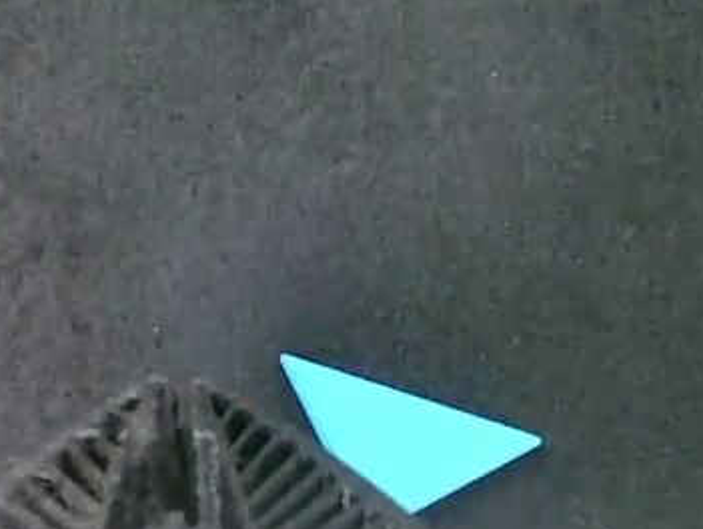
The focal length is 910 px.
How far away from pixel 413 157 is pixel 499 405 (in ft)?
0.16

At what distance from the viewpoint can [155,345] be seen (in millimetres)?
160

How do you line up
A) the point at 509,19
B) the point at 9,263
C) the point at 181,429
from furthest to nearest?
the point at 509,19, the point at 9,263, the point at 181,429

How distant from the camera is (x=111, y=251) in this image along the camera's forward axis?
0.16m

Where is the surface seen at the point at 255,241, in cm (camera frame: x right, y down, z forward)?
(-1.7, -0.4, 16.4)

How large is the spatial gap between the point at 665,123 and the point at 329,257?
2.71 inches

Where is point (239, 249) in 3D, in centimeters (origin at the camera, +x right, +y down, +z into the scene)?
(-2.0, -0.3, 16.4)

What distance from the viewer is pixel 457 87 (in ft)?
0.57

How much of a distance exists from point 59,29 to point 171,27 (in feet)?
0.07

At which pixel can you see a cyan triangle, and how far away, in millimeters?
(407, 431), 158 millimeters

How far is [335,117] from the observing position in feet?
0.55

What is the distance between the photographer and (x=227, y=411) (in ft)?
0.40

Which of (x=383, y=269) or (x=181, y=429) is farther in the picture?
(x=383, y=269)

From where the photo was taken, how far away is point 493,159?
0.17 metres

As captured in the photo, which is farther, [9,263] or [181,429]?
[9,263]

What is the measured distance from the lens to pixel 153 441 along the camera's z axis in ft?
0.37

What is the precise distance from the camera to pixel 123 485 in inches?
4.12

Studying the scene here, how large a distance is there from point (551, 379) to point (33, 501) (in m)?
0.10
